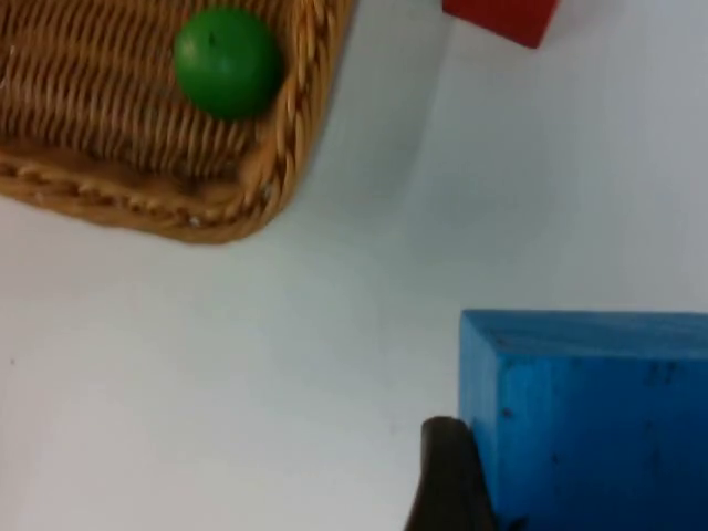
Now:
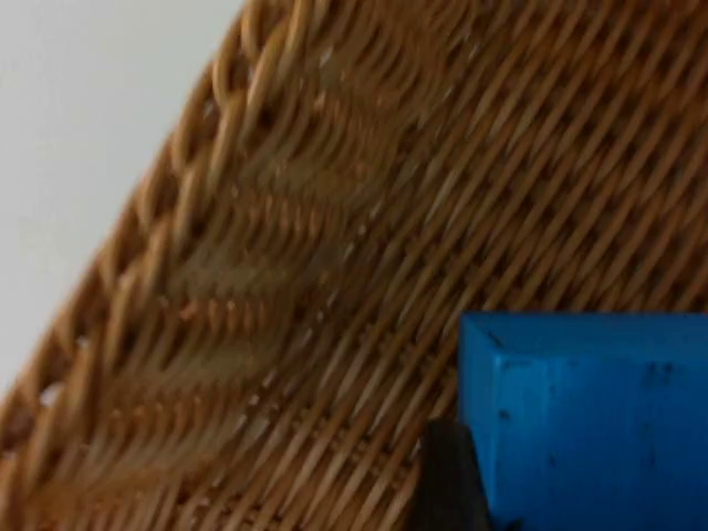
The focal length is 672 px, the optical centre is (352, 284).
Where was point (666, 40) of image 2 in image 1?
out of view
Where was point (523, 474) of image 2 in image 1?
moved
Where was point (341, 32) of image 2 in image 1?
out of view
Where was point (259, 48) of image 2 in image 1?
out of view
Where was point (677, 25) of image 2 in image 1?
out of view
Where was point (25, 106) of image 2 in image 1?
out of view
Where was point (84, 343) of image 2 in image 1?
out of view
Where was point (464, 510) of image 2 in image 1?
on the gripper
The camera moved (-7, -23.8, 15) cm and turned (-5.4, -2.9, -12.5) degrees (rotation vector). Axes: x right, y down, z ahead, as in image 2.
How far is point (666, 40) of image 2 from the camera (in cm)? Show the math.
Same point in image 1: out of view, so can't triangulate
Depth ≈ 16.5 cm
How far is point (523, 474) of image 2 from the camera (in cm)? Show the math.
Same point in image 1: it moved, so can't triangulate
Depth ≈ 10.1 cm
